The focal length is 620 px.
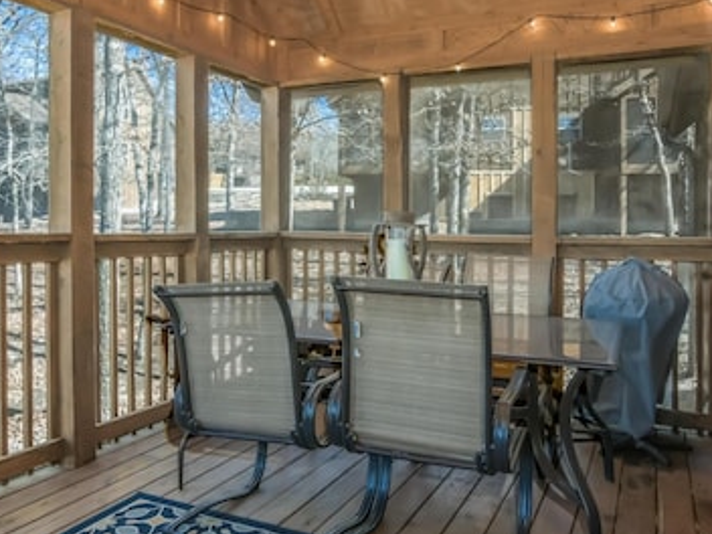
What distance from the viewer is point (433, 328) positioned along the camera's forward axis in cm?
207

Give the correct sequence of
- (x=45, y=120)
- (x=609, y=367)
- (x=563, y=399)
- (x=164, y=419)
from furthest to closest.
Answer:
(x=164, y=419), (x=45, y=120), (x=563, y=399), (x=609, y=367)

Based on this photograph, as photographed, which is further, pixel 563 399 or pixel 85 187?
pixel 85 187

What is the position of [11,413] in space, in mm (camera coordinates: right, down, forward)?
(-1780, 746, 3285)

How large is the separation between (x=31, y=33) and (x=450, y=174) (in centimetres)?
275

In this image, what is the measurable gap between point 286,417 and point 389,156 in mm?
2534

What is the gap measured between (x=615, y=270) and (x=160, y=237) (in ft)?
8.89

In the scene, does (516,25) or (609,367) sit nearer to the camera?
(609,367)

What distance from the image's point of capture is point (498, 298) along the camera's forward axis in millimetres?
4080

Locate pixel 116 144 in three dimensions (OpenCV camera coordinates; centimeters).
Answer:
(-145, -75, 372)

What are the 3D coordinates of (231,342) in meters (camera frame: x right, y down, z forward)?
(-0.49, 0.29, 2.48)

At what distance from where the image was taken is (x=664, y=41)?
3.70 meters

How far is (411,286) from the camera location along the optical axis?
2.03m

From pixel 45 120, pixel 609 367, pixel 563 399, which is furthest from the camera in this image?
pixel 45 120

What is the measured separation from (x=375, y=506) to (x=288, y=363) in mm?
712

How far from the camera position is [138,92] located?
3.84 m

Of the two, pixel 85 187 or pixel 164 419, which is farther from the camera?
pixel 164 419

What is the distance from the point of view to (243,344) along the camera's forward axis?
96.8 inches

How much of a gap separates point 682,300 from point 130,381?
315 centimetres

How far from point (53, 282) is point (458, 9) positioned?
3101mm

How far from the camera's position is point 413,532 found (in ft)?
8.67

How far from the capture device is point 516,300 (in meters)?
3.84

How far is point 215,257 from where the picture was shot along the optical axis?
444 centimetres
